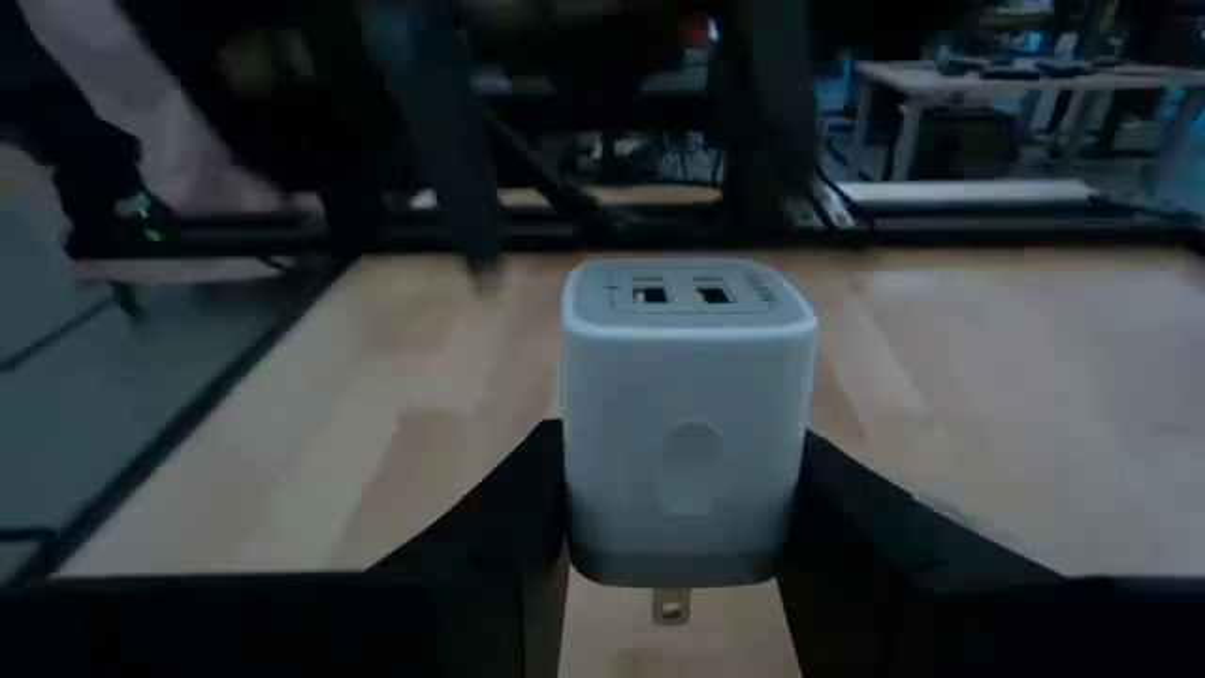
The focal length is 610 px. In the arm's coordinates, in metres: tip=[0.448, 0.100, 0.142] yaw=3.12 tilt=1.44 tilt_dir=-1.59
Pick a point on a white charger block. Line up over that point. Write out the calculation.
White charger block: pixel (691, 330)
Going straight down, the gripper lands at: (664, 443)
Gap right in the picture ≈ 0.001 m
Gap up in the picture ≈ -0.023 m, after correcting for the viewing angle (in raw pixels, the point is above the landing spot)
Picture right, in the arm's axes = (cos(yaw), sin(yaw)) = (cos(3.12), sin(3.12)) = (-1.000, 0.022)
Picture up, in the arm's axes = (-sin(yaw), cos(yaw)) = (-0.022, -1.000)
Move = gap right · picture right + gap up · picture up = 0.001 · (-1.000, 0.022) + (-0.023) · (-0.022, -1.000) = (0.000, 0.023) m
New position = tip + move = (0.448, 0.100) + (0.000, 0.023) = (0.448, 0.123) m
Length of the move = √(0.000² + 0.023²) = 0.023 m
Lined up to begin with (within 0.02 m)? 0.023 ≥ 0.02, so no
